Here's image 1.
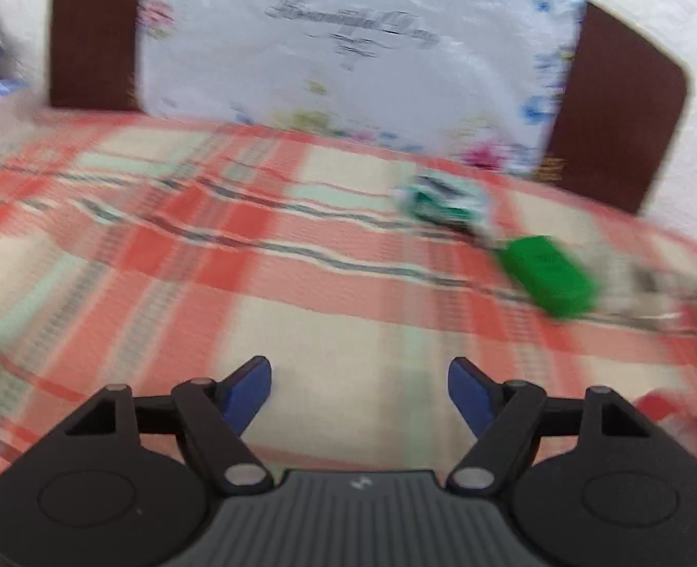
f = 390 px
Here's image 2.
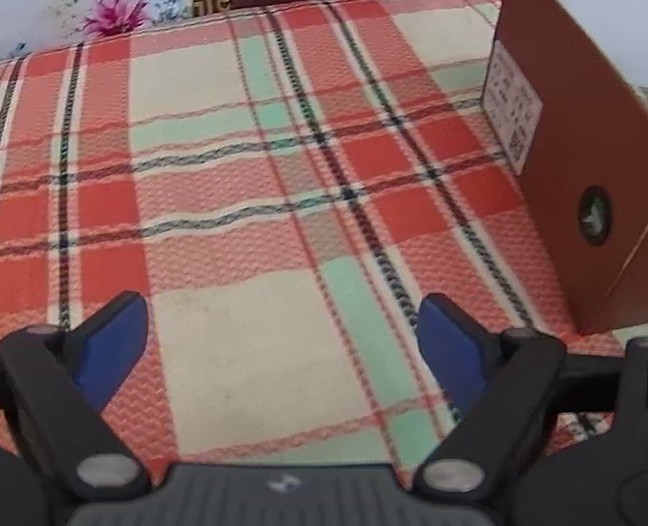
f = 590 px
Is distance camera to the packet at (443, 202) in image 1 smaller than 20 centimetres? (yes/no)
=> no
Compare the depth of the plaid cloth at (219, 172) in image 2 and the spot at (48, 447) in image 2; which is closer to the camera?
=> spot at (48, 447) in image 2
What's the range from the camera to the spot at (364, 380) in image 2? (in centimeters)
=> 23.1
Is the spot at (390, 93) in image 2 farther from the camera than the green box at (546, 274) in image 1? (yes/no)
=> yes
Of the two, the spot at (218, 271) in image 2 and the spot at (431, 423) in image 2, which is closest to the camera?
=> spot at (431, 423) in image 2
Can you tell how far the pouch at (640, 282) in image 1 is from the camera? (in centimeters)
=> 23.8
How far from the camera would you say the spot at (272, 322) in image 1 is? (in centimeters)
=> 17.7
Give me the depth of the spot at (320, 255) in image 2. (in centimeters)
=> 27.2
